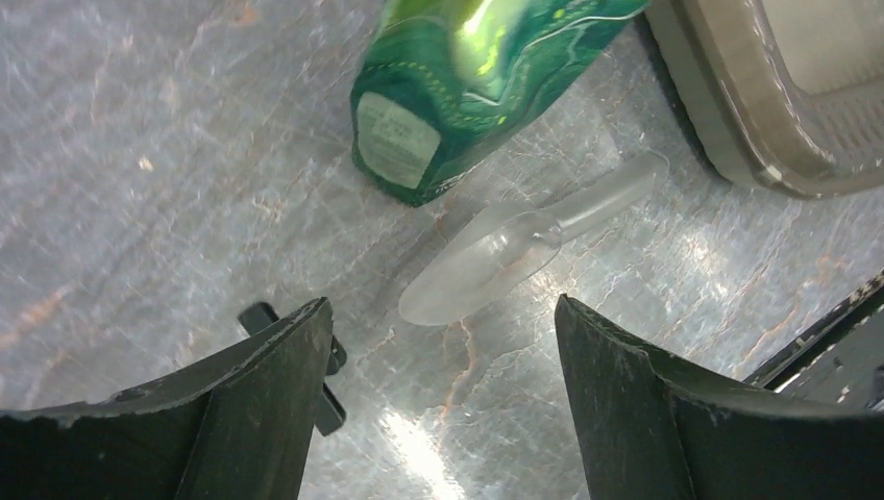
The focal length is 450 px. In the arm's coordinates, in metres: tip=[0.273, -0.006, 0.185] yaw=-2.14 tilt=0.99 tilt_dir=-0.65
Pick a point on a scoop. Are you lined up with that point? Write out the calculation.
Scoop: at (508, 244)
Where the gripper would land if lowered vertically: (416, 301)
Error right in the image ≈ 0.065 m
Error up in the image ≈ 0.040 m
Image right, in the arm's axes = (cos(yaw), sin(yaw)) = (cos(-2.14), sin(-2.14)) = (-0.539, -0.842)
Image up, in the arm's axes = (-sin(yaw), cos(yaw)) = (0.842, -0.539)
Move = error right * image right + error up * image up = 0.065 * (-0.539, -0.842) + 0.040 * (0.842, -0.539) = (-0.001, -0.076) m
New position = tip + move = (0.273, -0.006) + (-0.001, -0.076) = (0.272, -0.082) m
Distance to move = sqrt((-0.001)^2 + (-0.076)^2) = 0.076 m
Lined up (within 0.02 m)? 0.076 >= 0.02, so no
